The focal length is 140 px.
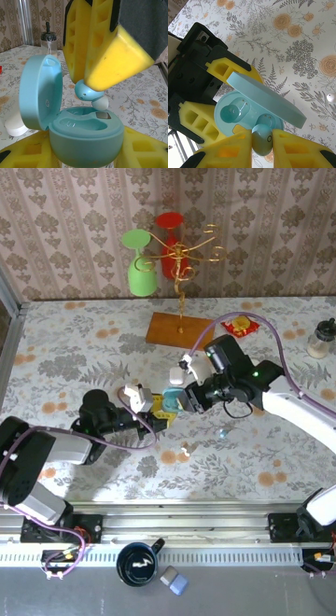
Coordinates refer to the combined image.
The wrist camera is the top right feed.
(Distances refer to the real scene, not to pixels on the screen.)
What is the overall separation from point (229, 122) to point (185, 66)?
68 millimetres

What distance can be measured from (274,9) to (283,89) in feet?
0.642

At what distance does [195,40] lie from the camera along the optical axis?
135mm

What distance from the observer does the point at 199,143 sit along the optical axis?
11.9 centimetres

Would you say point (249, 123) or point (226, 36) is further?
point (226, 36)

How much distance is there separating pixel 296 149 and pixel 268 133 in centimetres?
2.1

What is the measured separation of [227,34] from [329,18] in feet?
0.796

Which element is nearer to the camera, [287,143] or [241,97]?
[287,143]

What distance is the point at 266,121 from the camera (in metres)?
0.108

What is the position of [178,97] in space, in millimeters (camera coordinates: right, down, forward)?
(-65, 12, 123)

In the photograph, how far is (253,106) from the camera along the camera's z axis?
0.109 meters

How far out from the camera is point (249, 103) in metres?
0.109

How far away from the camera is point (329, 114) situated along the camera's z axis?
0.224 meters

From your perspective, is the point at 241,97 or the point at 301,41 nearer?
the point at 241,97

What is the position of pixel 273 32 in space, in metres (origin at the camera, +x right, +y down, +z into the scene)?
(0.050, -0.117, 0.307)

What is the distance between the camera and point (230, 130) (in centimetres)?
11.0

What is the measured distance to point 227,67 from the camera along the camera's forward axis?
0.404 feet
